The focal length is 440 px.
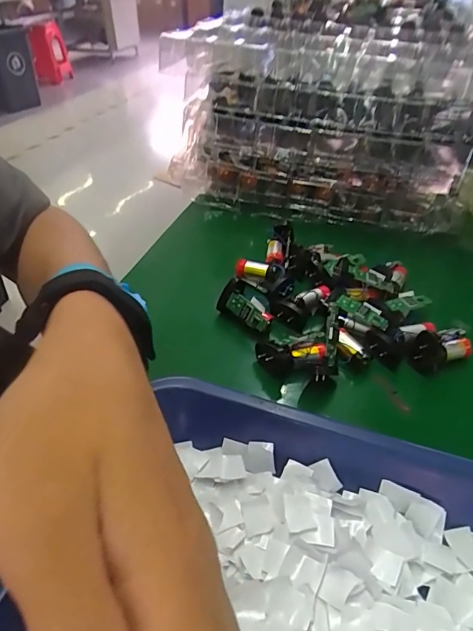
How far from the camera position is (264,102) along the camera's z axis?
0.440 meters

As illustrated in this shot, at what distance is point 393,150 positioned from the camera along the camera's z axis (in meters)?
0.476

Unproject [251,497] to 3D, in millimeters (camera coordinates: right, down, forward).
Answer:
(8, 97, 237)

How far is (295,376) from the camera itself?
32.9 centimetres

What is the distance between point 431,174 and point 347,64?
5.13 inches

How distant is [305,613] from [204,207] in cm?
43.0

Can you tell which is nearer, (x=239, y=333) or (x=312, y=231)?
(x=239, y=333)

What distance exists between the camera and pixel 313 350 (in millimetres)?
330

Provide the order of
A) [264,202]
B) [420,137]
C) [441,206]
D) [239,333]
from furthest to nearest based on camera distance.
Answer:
1. [264,202]
2. [441,206]
3. [420,137]
4. [239,333]

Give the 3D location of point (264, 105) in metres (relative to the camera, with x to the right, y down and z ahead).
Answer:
(0.028, -0.210, 0.443)

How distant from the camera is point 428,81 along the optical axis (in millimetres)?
446

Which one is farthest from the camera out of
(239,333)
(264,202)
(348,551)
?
(264,202)

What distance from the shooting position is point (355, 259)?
1.350 ft

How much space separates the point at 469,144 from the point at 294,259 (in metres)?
0.190

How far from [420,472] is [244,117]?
357 mm

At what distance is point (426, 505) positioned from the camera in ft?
0.775

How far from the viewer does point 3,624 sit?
18.2 centimetres

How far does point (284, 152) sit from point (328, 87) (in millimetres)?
73

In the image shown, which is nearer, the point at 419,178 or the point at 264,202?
the point at 419,178

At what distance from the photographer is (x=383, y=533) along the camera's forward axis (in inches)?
8.99

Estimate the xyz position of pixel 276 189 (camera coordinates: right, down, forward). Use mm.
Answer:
(44, -137, 485)

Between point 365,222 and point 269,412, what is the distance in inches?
11.37
